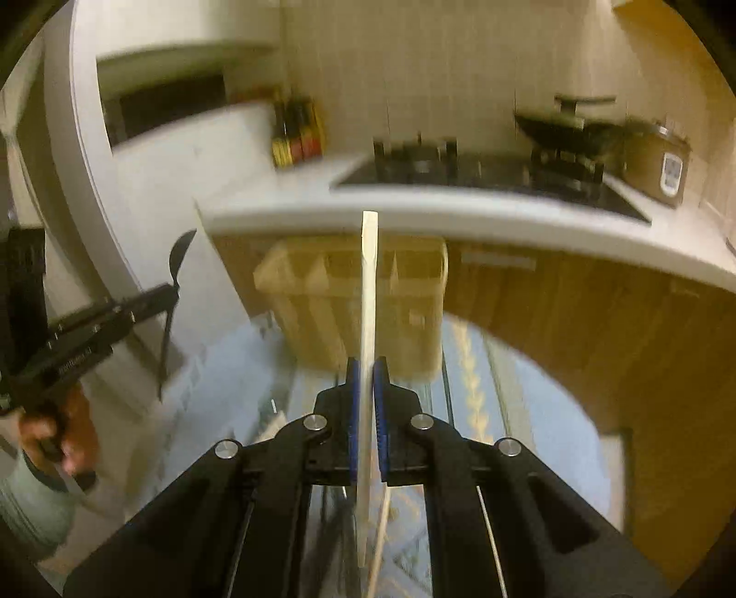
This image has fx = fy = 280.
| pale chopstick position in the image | [369, 285] |
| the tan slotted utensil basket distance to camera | 26 centimetres |
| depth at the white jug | White jug not found |
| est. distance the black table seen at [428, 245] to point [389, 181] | No black table in this image |
